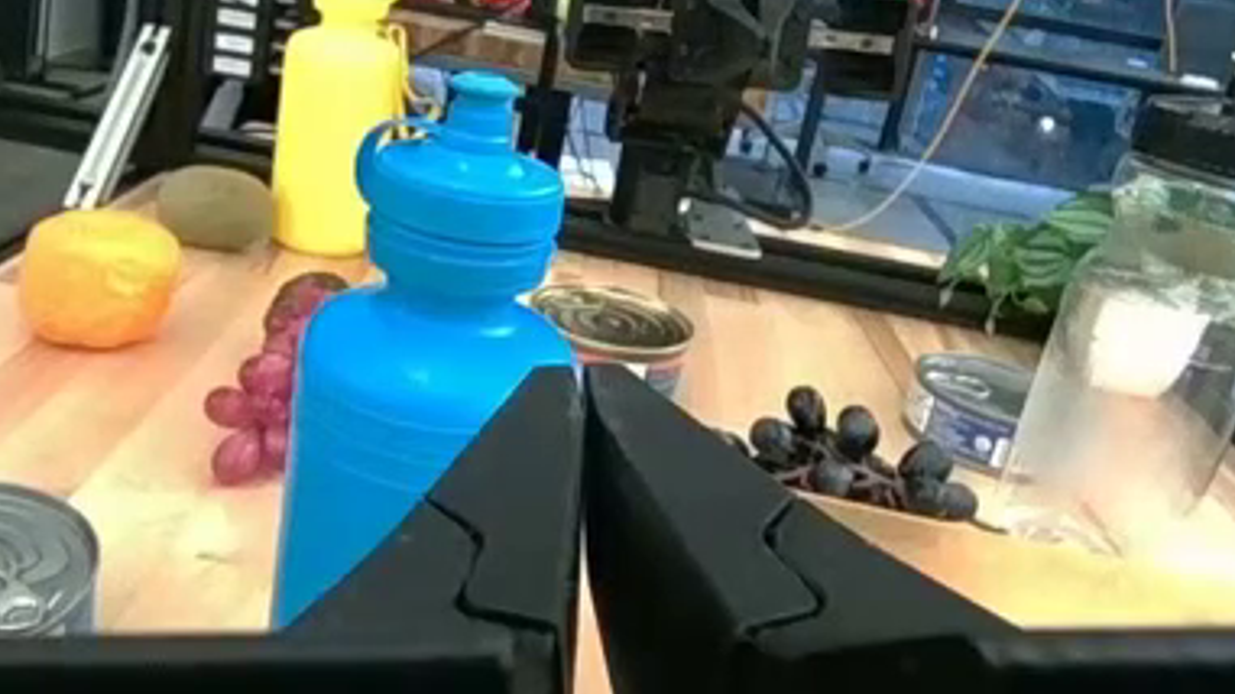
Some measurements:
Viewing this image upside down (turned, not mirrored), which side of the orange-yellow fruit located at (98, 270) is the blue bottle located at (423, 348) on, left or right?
Left.
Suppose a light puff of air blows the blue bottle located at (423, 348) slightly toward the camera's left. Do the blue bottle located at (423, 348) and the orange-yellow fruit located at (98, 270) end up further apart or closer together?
Closer together.
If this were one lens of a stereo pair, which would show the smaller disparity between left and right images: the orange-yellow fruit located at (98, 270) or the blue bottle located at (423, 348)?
The orange-yellow fruit.
